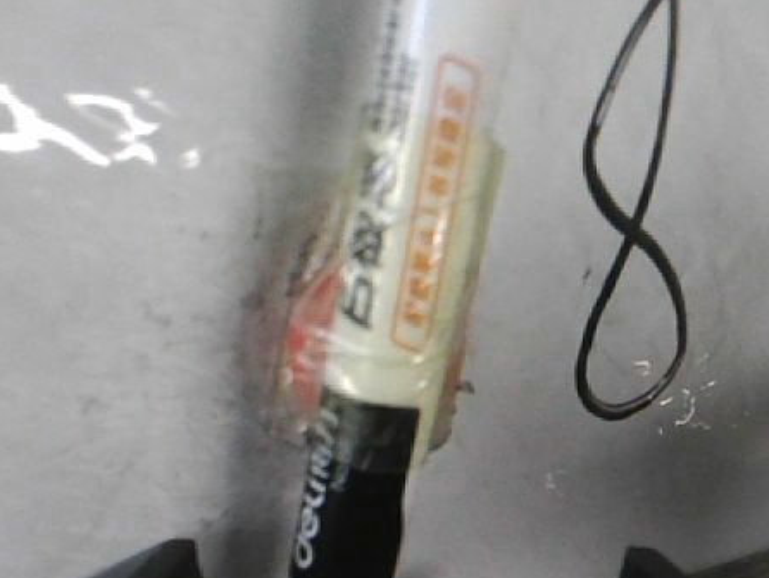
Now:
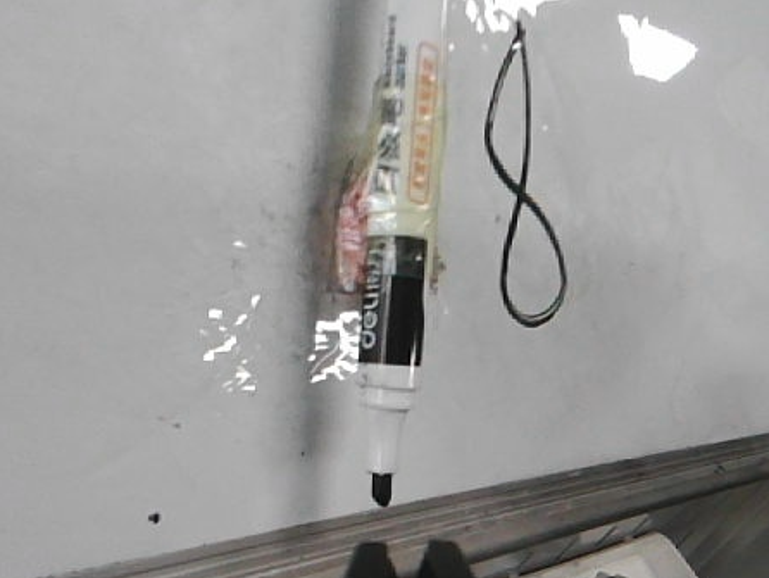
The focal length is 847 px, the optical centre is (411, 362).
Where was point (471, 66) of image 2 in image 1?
[577, 29]
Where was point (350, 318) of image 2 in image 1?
hidden
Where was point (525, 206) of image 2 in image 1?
[636, 249]
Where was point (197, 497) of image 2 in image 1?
out of view
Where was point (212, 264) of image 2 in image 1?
[46, 413]
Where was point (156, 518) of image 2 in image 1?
out of view
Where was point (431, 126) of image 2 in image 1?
[450, 215]
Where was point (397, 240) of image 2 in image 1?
[364, 412]
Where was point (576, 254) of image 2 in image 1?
[709, 307]
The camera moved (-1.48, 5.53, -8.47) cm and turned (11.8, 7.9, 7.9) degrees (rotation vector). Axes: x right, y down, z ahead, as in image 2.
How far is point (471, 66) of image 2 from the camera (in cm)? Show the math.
Same point in image 1: (577, 29)
Lens distortion: small
With the camera's turn undone = (577, 29) rotated by (-11.8, -7.9, -7.9) degrees = (420, 210)
Shift in y = 210 - 66 = 144 px
Pixels from centre = 210 - 362 = -152 px
Depth = (focal length * move down - pixels from centre * move ahead) / shift = (847 * 5.53 - (-152) * (-8.47)) / 144 = (4683.91 - 1287.44) / 144 = 3396.47 / 144 = 23.6 cm
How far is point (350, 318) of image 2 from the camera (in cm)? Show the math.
Same point in image 1: hidden, so can't triangulate
Depth by eye: about 20.9 cm
